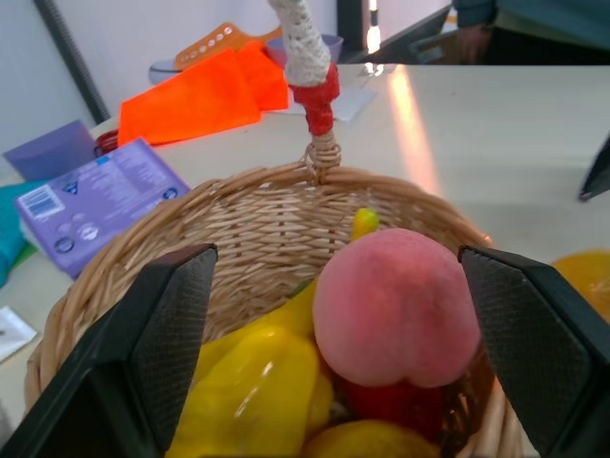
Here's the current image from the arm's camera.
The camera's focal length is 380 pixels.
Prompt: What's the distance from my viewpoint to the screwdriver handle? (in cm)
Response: no screwdriver handle in this image

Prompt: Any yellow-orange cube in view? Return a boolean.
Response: false

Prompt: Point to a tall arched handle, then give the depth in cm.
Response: (x=308, y=57), 17.4 centimeters

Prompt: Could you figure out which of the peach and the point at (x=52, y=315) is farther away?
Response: the point at (x=52, y=315)

